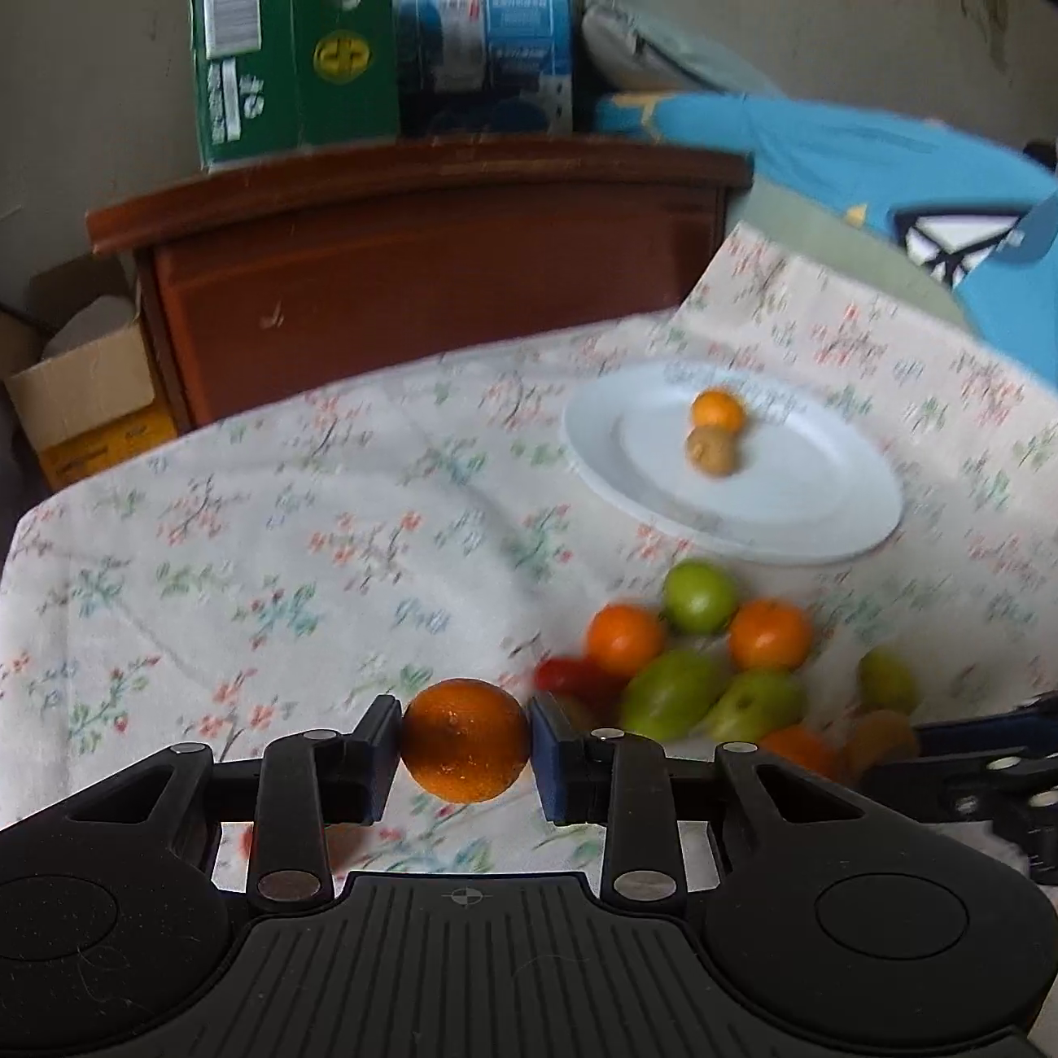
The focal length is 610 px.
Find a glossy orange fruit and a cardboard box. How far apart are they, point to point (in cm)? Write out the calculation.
Glossy orange fruit: at (465, 741), depth ≈ 13.3 cm
Cardboard box: at (85, 391), depth ≈ 40.7 cm
Offset in the image plane ≈ 35.8 cm
Depth offset = 40.7 - 13.3 = 27.4 cm
Distance = sqrt(offset in the image plane^2 + depth offset^2) = sqrt(35.8^2 + 27.4^2) = 45.1 cm
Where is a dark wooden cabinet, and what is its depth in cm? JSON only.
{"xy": [417, 268], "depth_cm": 36.1}
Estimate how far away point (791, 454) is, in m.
0.327
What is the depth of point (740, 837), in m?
0.070
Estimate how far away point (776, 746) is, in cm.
16.5
